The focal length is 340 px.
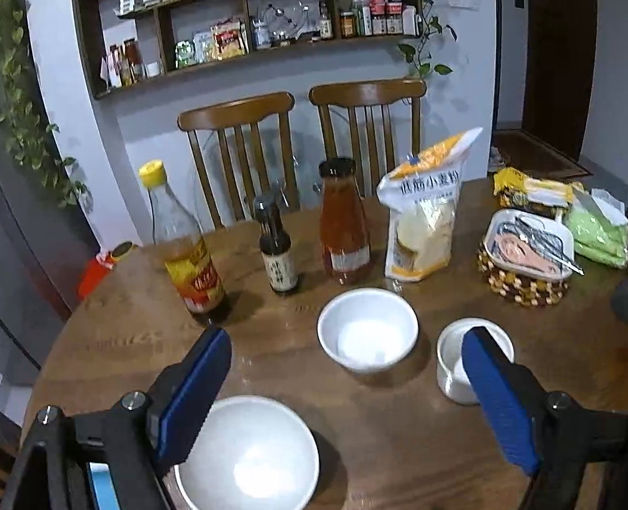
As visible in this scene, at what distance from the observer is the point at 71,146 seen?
106.7 cm

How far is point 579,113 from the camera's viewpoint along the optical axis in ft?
6.942

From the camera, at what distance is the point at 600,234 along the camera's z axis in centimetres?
42.1

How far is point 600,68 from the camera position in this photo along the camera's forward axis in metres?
1.674

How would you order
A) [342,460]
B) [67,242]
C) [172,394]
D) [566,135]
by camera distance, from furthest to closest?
[566,135]
[67,242]
[342,460]
[172,394]

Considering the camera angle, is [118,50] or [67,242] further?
[67,242]

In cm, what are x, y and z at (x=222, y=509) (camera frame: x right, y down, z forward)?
(-9.4, 24.2, 24.9)

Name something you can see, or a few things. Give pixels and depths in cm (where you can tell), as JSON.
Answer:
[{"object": "flour bag", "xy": [424, 222], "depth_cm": 44.5}, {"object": "small white cup-like bowl", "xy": [452, 365]}, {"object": "large white bowl", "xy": [255, 465], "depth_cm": 30.6}, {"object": "round wooden table", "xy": [405, 459], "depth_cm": 29.7}, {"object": "medium white bowl", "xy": [367, 336], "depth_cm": 42.8}]

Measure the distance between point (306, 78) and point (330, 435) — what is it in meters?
1.295

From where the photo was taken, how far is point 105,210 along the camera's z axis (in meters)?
1.272

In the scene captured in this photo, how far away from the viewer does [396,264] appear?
489 millimetres

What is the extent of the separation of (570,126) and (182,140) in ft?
10.220

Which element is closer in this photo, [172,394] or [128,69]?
[172,394]

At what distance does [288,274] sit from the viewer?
0.488m

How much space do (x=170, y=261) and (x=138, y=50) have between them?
45.82 inches

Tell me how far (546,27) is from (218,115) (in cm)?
311.3

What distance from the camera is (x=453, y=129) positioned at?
1.468 meters

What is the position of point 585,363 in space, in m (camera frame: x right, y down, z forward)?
(0.347, 0.149, 0.322)
